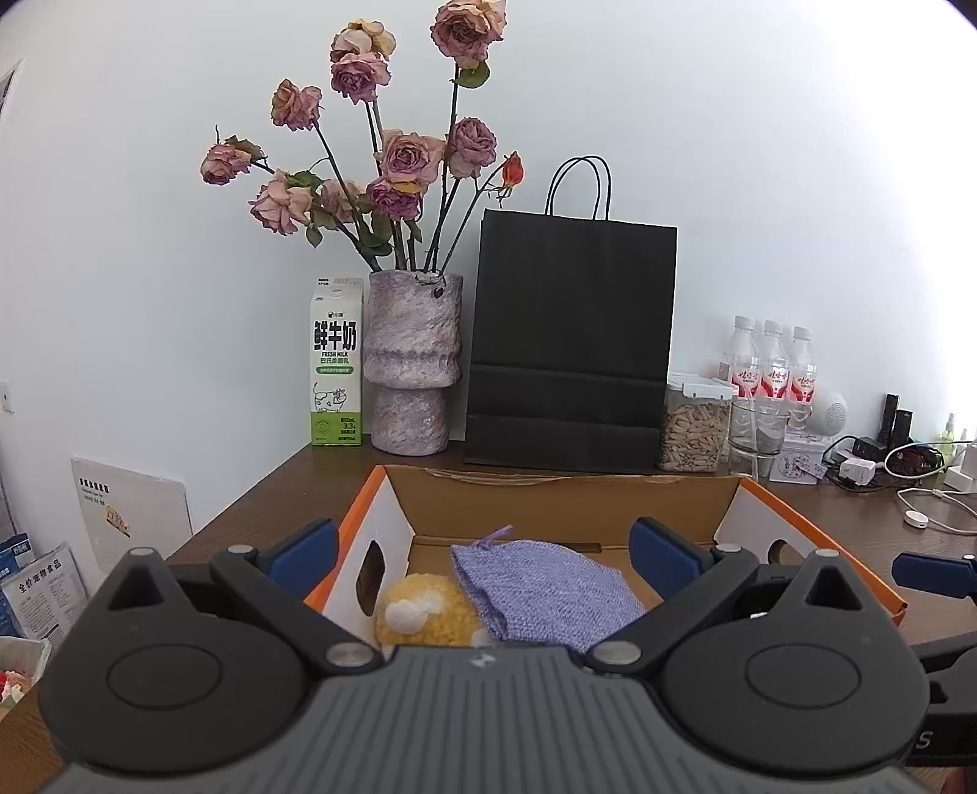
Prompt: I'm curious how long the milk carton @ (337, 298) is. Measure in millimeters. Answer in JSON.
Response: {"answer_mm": 233}

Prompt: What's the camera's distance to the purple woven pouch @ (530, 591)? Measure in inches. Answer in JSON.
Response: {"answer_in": 8.5}

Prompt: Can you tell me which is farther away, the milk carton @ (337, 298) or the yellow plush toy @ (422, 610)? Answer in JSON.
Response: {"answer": "milk carton"}

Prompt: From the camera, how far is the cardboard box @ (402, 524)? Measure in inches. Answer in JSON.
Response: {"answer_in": 14.3}

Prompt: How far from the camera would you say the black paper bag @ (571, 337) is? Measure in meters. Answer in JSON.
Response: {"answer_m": 0.563}

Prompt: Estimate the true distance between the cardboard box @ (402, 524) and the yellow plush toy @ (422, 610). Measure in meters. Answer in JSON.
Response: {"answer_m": 0.149}

